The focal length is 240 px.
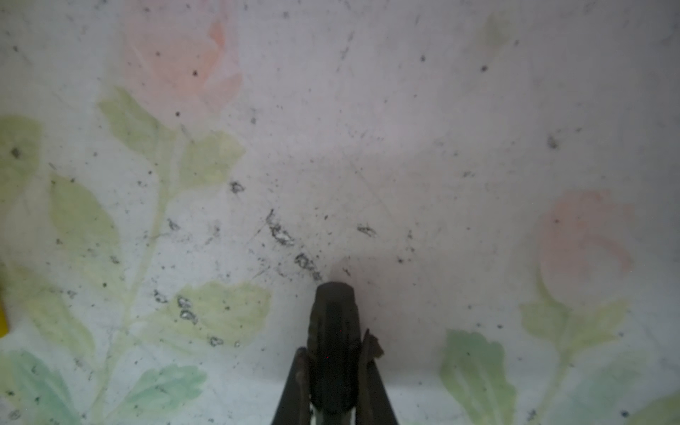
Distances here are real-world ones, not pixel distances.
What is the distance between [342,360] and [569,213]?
0.306 ft

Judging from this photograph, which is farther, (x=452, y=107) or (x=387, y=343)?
(x=387, y=343)

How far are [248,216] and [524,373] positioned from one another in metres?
0.128

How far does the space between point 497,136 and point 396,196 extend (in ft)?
0.125

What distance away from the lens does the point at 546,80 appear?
76 mm

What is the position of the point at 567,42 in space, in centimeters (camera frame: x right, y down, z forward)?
(7.2, -5.2, 7.4)

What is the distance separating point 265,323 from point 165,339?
0.047 metres

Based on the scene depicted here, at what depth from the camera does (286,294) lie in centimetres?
9.8

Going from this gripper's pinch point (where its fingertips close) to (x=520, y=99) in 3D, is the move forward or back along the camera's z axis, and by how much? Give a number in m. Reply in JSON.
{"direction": "back", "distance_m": 0.017}

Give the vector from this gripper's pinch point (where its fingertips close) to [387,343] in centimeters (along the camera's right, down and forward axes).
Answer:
(2.3, -0.3, 0.5)

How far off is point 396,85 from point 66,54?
4.46 inches

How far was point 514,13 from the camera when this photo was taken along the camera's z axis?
7.3 centimetres

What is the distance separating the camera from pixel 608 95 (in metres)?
0.076

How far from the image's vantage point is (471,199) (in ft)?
0.280

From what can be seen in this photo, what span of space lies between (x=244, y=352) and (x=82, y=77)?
0.375 feet

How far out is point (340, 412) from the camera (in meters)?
0.062

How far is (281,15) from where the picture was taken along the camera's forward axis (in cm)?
7.6

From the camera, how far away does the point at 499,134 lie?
0.080m

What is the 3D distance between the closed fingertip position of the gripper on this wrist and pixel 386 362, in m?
0.025

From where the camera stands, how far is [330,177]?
8.7cm

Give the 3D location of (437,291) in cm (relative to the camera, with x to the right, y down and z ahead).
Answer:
(4.0, 2.6, 9.4)

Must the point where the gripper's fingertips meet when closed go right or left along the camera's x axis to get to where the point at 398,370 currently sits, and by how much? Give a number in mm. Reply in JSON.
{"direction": "right", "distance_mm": 28}

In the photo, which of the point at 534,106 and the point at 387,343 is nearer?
the point at 534,106

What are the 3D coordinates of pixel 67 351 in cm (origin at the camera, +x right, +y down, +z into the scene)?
(-12.4, 5.6, 11.0)
